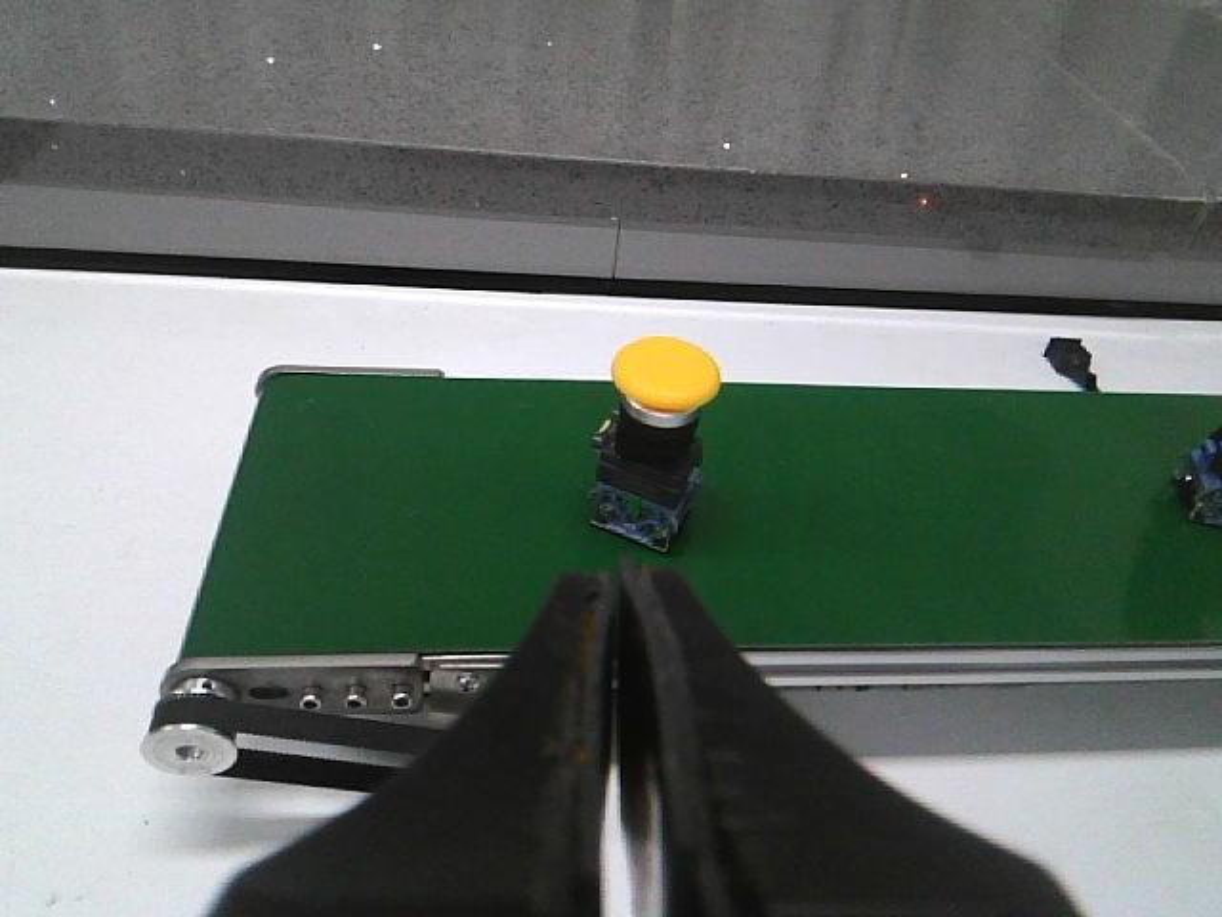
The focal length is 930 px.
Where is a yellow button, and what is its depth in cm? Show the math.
Position in the image: (663, 373)
Endpoints: (613, 374), (718, 374)
Span in pixels = 718 - 613 = 105 px
Physical span ≈ 3.6 cm
Distance = focal length * physical span / span in pixels = 930 * 3.6 / 105 = 31.9 cm
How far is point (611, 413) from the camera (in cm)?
41.7
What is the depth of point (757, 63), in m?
0.704
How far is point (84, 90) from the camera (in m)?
0.547
